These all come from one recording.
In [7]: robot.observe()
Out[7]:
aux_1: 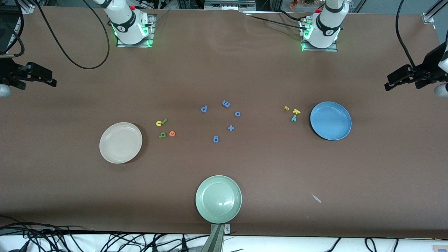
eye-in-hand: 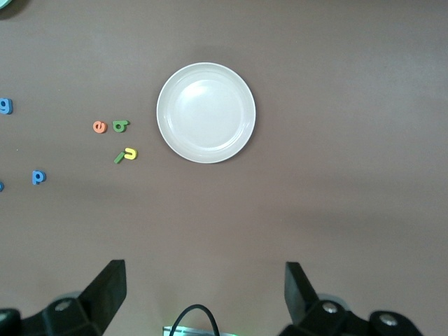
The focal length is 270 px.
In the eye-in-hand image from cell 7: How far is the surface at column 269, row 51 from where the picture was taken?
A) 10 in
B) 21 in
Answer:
B) 21 in
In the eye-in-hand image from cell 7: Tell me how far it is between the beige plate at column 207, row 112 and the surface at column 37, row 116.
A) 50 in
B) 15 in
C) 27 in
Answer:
B) 15 in
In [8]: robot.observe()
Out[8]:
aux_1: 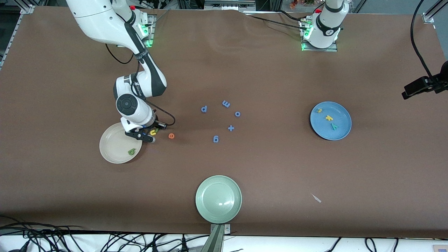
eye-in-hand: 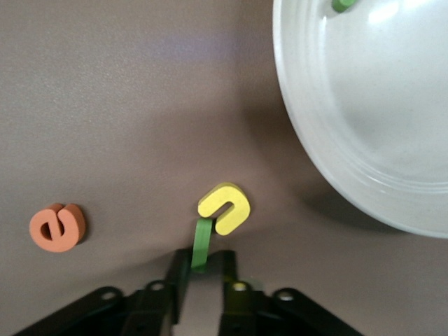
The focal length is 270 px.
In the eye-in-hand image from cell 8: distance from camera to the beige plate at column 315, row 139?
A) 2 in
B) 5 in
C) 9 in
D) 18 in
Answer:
B) 5 in
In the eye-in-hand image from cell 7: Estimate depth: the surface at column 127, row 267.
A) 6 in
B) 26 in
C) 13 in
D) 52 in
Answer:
B) 26 in
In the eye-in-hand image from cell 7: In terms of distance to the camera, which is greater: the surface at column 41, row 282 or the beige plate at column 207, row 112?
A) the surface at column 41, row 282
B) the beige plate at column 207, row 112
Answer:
A) the surface at column 41, row 282
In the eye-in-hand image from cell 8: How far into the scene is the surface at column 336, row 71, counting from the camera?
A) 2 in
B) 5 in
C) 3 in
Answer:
B) 5 in
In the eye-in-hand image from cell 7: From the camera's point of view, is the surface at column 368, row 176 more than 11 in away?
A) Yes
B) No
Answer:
A) Yes
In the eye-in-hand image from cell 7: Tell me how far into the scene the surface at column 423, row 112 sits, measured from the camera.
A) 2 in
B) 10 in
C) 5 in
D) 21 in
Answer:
D) 21 in
